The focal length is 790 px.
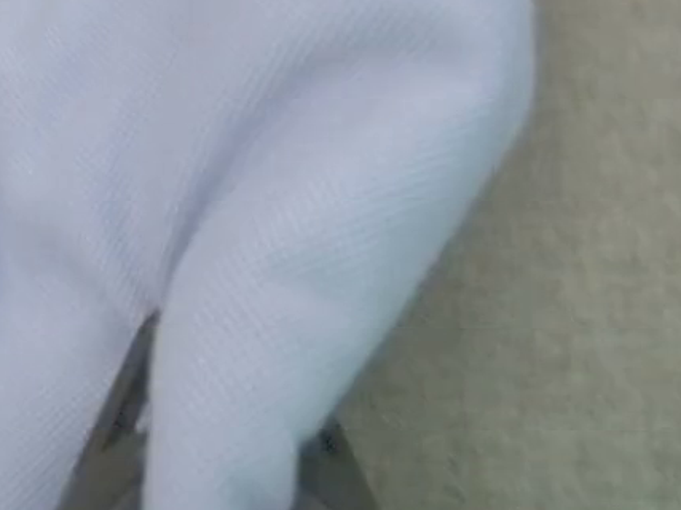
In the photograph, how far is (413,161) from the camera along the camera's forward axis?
8.6cm

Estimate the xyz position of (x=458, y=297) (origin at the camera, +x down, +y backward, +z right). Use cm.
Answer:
(0.6, -11.5, 1.6)

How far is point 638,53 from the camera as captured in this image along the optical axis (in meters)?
0.114

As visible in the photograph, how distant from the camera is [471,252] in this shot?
0.115 m

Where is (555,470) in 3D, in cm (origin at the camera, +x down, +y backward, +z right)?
(2.7, -10.5, 2.6)

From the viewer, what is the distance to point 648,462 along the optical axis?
102 millimetres

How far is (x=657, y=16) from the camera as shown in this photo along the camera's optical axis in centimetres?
11.4

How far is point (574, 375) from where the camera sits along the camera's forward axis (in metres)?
0.107

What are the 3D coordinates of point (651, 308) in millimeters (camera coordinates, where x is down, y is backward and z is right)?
(7, -105, 37)

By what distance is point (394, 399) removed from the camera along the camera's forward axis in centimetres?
11.5

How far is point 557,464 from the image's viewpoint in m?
0.105

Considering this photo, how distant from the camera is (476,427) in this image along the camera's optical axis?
0.361 ft
